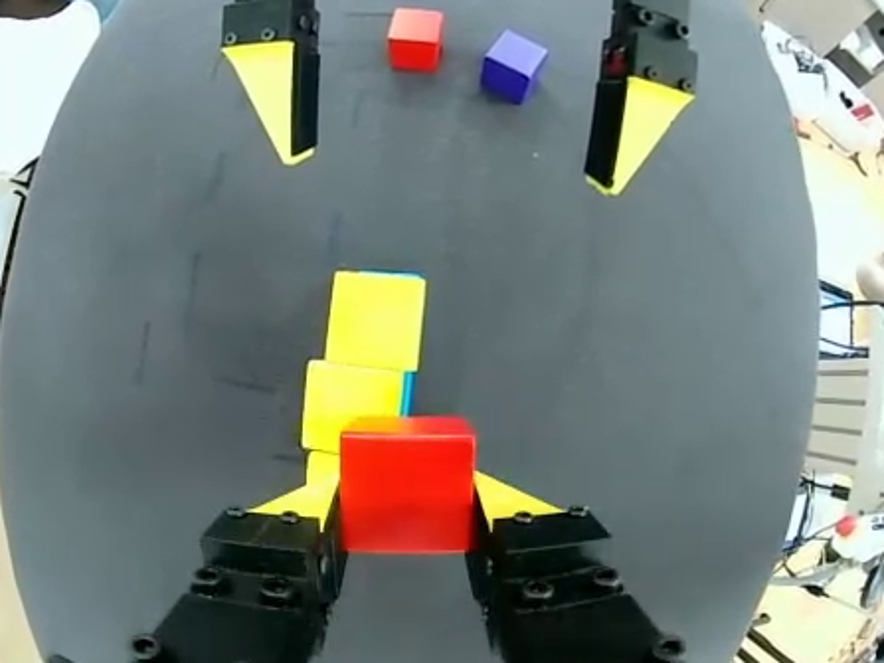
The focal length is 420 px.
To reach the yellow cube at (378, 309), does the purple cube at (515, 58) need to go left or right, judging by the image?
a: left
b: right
a
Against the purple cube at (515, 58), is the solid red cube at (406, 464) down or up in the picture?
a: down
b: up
a
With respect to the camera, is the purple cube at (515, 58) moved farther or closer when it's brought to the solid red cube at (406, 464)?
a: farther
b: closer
b
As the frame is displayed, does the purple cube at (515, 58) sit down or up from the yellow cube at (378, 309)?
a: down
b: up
b
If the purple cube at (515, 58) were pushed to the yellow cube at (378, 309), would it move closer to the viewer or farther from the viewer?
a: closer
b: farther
a
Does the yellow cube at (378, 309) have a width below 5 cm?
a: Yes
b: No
a
